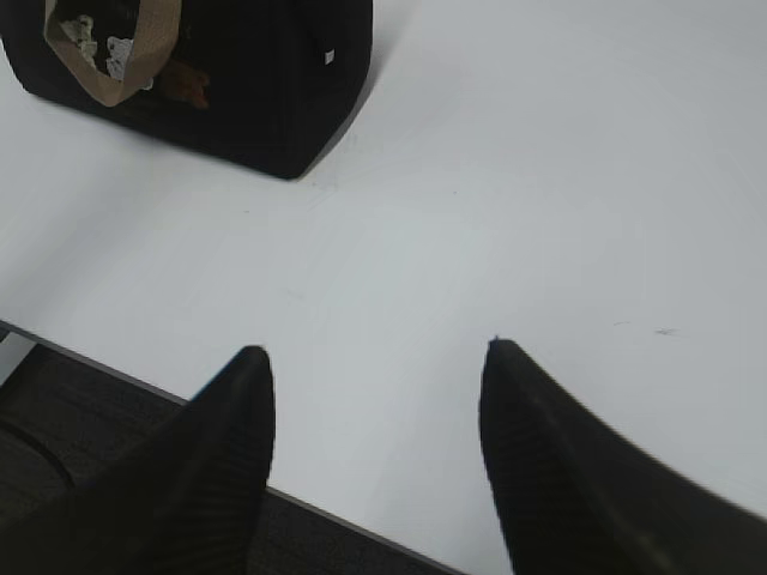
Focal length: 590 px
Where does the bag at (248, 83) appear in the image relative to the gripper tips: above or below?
above
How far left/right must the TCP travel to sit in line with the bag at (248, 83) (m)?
left by 0.080 m
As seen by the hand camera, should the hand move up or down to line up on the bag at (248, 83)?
up
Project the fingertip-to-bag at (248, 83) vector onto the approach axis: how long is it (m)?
around 0.303 m
